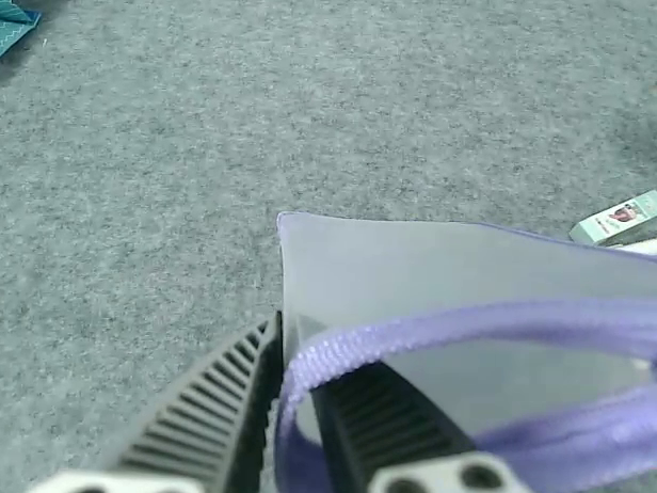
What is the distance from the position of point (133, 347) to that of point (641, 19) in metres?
0.455

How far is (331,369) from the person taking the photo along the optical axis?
10.0 centimetres

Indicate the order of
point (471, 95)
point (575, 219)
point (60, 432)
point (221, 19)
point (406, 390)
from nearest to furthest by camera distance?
point (406, 390) < point (60, 432) < point (575, 219) < point (471, 95) < point (221, 19)

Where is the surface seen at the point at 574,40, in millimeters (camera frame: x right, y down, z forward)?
(193, -162, 383)

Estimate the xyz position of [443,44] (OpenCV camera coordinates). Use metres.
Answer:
(0.090, -0.158, 0.380)

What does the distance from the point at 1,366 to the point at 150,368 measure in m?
0.083

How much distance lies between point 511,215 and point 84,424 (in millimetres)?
277

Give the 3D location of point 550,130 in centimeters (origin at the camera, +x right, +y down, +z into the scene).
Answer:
(15.6, -8.1, 34.2)

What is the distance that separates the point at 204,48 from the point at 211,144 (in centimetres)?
9.4

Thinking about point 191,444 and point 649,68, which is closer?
point 191,444

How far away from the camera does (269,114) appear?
13.65 inches

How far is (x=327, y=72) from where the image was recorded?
1.201 ft

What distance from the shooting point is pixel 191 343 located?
272 mm

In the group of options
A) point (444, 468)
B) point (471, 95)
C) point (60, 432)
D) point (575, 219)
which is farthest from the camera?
point (471, 95)

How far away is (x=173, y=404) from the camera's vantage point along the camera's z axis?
0.093 meters

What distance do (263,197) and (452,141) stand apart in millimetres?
137

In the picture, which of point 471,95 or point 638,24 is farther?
point 638,24

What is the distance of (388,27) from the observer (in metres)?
0.388

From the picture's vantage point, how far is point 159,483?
0.235ft

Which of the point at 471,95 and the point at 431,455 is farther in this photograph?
the point at 471,95

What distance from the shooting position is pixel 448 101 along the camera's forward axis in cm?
35.4

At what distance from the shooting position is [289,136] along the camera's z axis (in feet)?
1.111

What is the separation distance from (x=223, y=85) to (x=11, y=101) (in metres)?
0.155
